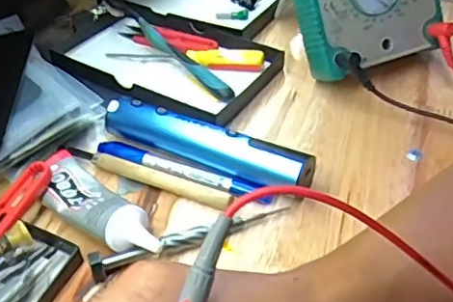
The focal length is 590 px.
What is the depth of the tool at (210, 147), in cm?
40.4
